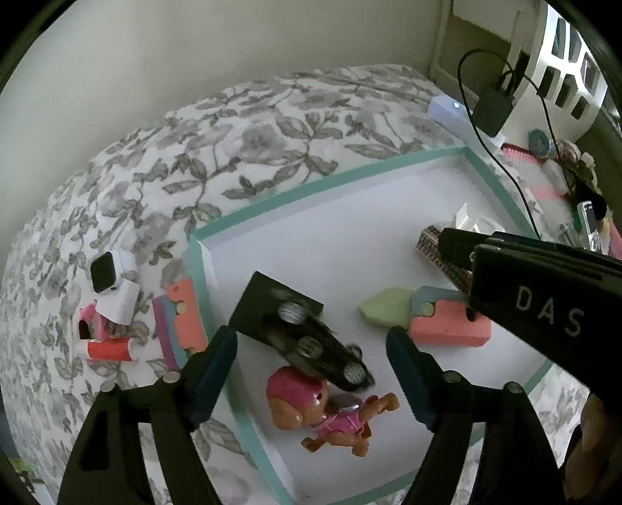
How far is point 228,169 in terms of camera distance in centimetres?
22.8

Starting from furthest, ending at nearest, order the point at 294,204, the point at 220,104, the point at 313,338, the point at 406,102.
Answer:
the point at 220,104, the point at 406,102, the point at 294,204, the point at 313,338

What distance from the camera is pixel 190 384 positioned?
6.6 cm

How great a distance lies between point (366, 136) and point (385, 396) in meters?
0.256

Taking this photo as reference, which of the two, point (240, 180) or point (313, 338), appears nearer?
point (313, 338)

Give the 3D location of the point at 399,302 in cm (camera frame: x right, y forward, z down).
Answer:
(6.1, 15.2, 2.4)

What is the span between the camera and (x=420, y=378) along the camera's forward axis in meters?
0.072

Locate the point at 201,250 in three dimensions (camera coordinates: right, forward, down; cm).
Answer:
(-8.6, 17.5, -1.3)

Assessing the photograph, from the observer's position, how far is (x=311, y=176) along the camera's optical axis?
8.59 inches

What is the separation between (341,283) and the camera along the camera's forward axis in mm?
176

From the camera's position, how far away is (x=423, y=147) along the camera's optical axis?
23.1 cm

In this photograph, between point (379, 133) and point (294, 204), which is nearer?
point (294, 204)

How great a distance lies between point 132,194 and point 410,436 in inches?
15.15

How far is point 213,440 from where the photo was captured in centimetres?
13.7

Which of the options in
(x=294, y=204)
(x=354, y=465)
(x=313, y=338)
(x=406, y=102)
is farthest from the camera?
(x=406, y=102)

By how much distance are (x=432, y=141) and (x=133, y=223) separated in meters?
0.367

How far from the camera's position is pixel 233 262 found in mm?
188

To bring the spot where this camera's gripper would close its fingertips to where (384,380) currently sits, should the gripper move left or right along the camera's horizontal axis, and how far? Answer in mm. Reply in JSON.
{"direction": "right", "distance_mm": 52}

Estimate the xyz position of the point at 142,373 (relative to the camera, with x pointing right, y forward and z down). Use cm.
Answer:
(-14.8, 15.8, 9.4)

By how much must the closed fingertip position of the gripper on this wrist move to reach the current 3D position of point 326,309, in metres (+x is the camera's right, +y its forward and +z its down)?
(0.012, 0.039, -0.004)

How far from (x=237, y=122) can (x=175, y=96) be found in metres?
0.218

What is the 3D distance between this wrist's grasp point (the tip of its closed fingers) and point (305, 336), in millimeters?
26

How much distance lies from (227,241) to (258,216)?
0.035m

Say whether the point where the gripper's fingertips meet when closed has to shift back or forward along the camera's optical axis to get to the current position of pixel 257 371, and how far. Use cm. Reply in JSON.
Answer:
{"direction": "forward", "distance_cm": 2.5}

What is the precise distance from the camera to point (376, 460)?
125 millimetres

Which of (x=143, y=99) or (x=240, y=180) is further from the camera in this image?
(x=143, y=99)

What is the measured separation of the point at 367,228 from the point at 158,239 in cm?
20.0
